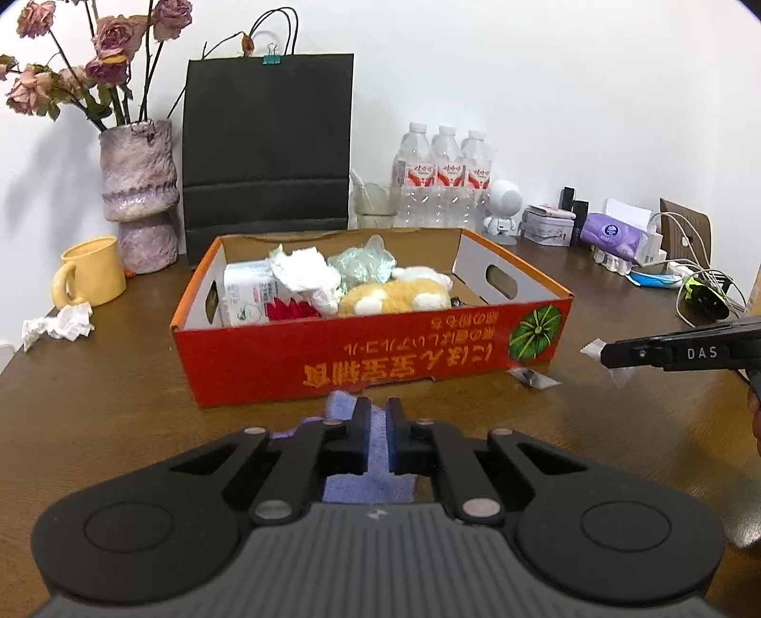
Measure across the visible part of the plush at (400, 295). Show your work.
Real span: about 9.6 cm
Endpoints: (341, 300), (447, 292)
Span in the image = sqrt((447 - 341)^2 + (300 - 292)^2) = 106 px
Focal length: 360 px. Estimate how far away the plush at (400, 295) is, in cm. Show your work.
Distance = focal length * real span / span in the image = 360 * 9.6 / 106 = 32.6 cm
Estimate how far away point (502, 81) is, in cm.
60.1
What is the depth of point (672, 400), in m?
0.27
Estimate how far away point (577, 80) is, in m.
0.63
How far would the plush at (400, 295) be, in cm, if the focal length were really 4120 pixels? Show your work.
Distance = focal length * real span / span in the image = 4120 * 9.6 / 106 = 373.1 cm
